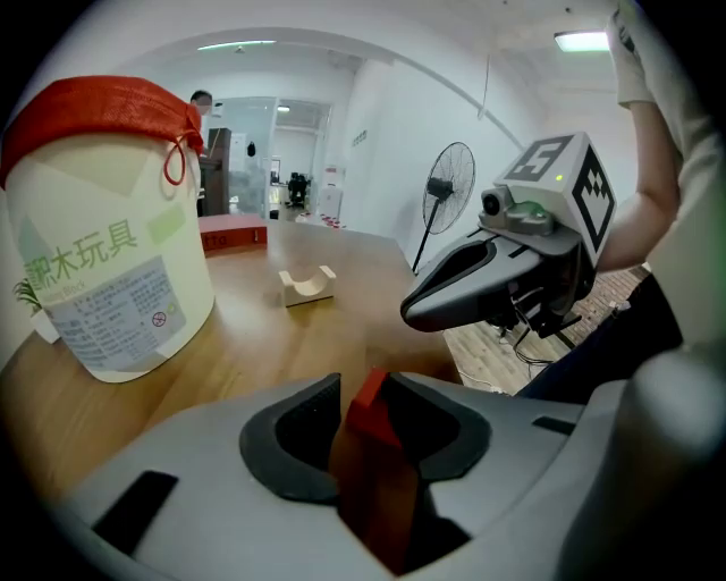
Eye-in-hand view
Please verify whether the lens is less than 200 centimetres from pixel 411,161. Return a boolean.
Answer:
True
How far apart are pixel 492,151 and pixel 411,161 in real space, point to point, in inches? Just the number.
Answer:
46.0
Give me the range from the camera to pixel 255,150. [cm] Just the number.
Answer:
213.9
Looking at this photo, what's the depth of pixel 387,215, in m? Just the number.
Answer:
1.517
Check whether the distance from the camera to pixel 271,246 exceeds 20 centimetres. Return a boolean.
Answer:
True
